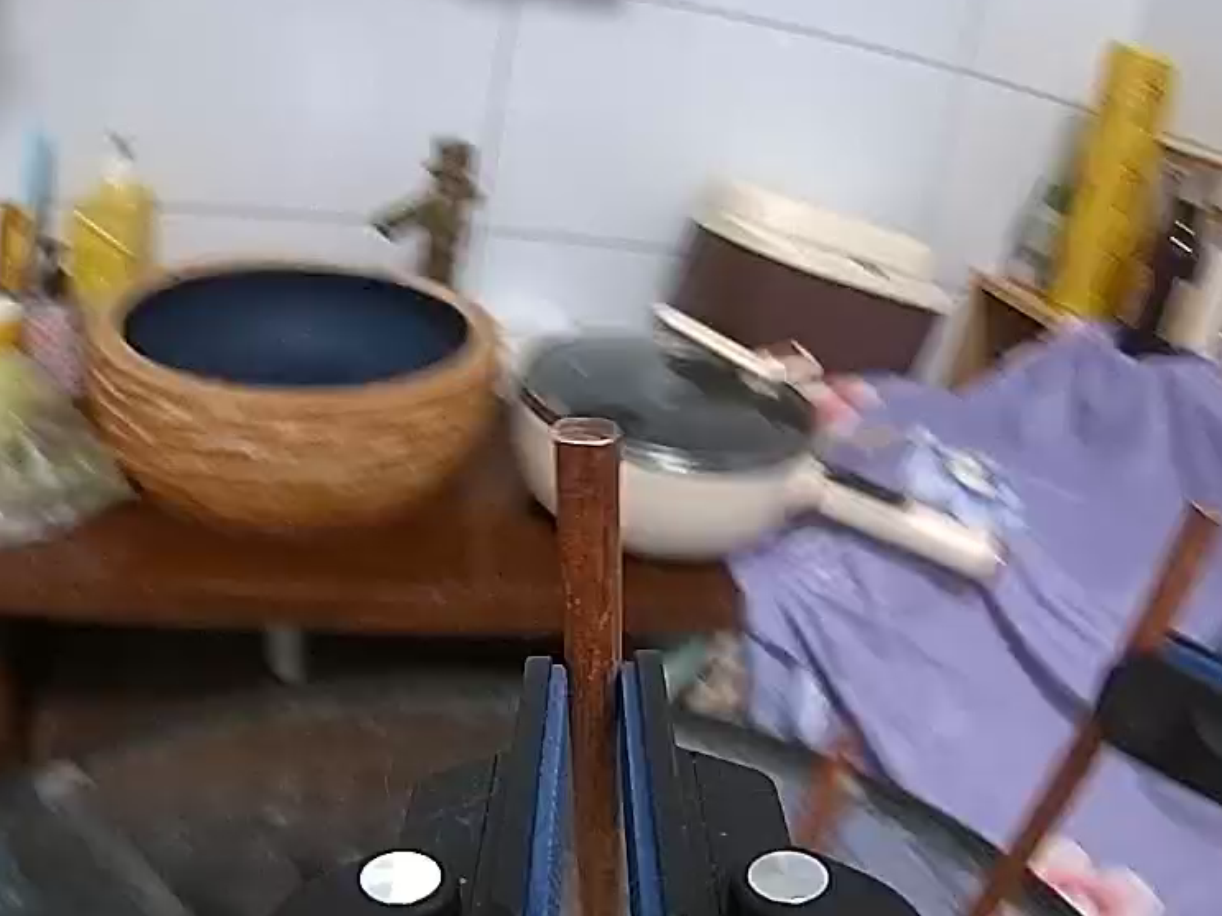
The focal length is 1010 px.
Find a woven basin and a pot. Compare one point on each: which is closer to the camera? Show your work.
Woven basin: pixel (249, 395), depth: about 73.1 cm
Pot: pixel (714, 448), depth: about 84.9 cm
Depths: 73.1 < 84.9
Closer to the camera: woven basin
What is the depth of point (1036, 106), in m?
1.256
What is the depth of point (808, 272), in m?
0.999
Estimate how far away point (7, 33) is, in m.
0.917
